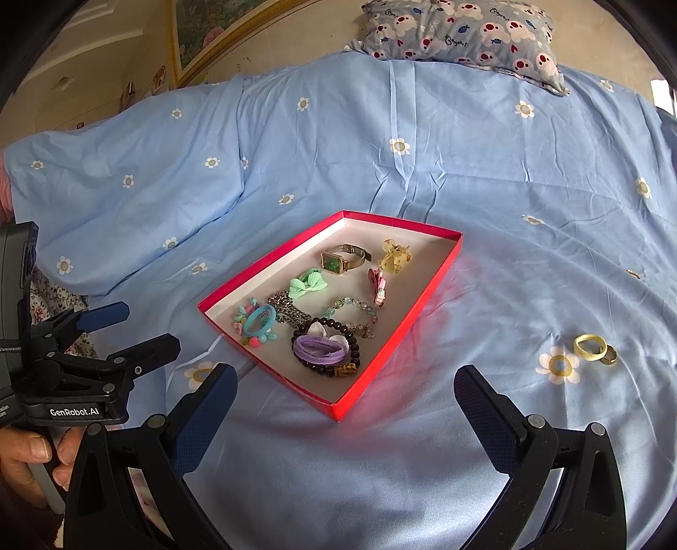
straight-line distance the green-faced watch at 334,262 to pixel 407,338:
0.140 meters.
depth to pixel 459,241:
0.305 meters.
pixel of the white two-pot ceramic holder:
No white two-pot ceramic holder in this image.
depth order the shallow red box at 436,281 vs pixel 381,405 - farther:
The shallow red box at 436,281.
